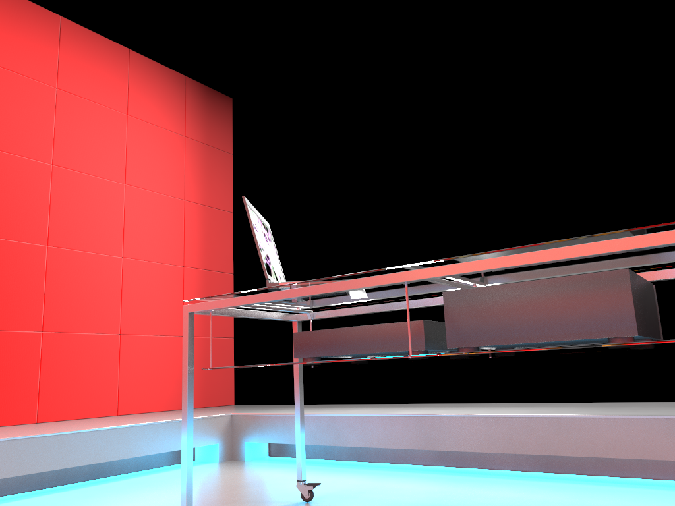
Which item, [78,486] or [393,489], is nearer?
[393,489]

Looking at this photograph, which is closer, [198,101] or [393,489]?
[393,489]

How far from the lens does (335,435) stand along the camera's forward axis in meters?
2.88

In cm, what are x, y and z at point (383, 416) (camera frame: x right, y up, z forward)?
(21, -77, 274)

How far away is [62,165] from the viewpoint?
140 inches

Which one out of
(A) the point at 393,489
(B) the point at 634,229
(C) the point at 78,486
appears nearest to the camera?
(B) the point at 634,229

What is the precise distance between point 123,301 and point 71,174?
855 millimetres

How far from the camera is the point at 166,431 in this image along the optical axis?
9.64 feet

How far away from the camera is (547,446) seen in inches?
90.2

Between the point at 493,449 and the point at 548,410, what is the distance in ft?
1.16

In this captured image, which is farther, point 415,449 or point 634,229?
point 415,449

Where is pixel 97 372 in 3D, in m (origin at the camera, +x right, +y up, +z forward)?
(-1.46, -0.73, 3.54)

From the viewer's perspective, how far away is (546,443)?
7.53ft

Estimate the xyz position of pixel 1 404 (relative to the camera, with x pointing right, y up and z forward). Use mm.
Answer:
(-1769, -797, 3079)

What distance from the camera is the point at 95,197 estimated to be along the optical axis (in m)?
3.72

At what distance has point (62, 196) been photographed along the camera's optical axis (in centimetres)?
354

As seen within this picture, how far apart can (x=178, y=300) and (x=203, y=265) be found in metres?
0.36

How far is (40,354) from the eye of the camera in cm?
329

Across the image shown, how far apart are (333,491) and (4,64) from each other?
117 inches

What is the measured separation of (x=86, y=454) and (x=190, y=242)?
6.45ft

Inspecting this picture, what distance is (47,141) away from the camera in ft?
11.5

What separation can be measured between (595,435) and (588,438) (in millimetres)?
29

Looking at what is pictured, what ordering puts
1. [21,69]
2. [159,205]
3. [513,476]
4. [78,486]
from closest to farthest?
[513,476]
[78,486]
[21,69]
[159,205]
